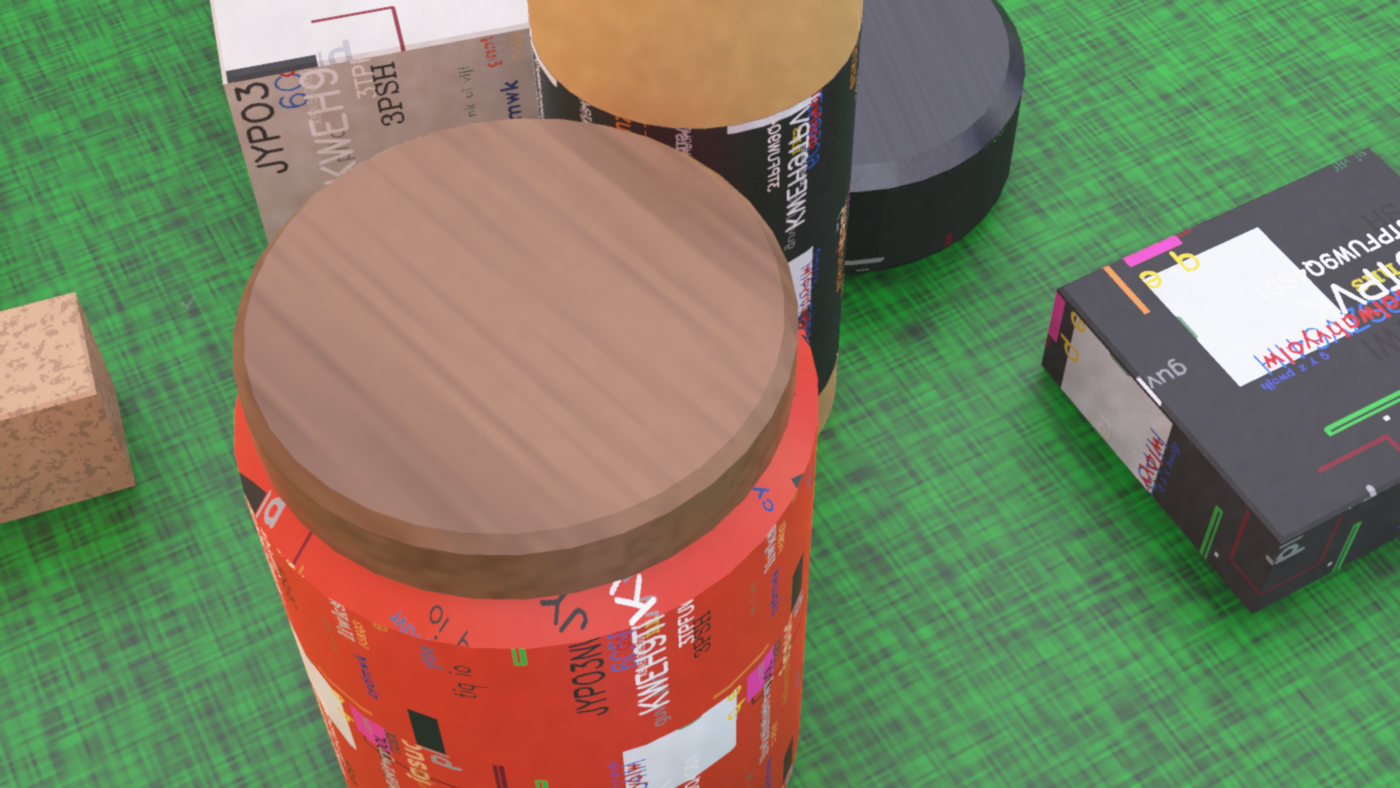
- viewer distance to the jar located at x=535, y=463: 10.1 in
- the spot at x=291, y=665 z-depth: 15.0 in
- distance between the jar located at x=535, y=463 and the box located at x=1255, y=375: 7.4 in
